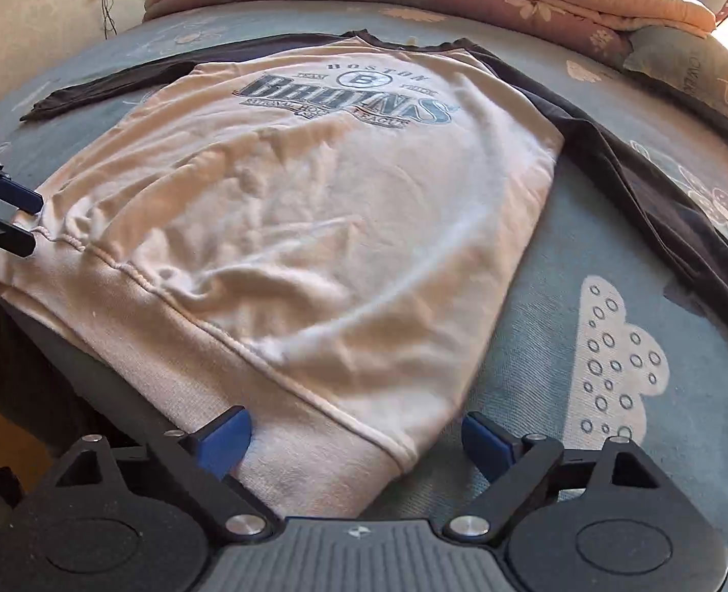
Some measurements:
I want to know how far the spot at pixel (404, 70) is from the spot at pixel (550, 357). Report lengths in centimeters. About 38.4 centimeters.
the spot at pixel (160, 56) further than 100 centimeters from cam no
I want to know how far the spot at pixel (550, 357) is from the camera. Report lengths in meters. Around 0.176 meters.
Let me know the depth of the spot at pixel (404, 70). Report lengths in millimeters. It's roughly 404 millimeters from the lens.
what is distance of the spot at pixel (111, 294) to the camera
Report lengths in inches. Somewhere near 7.2 inches.
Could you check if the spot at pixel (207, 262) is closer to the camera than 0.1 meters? no
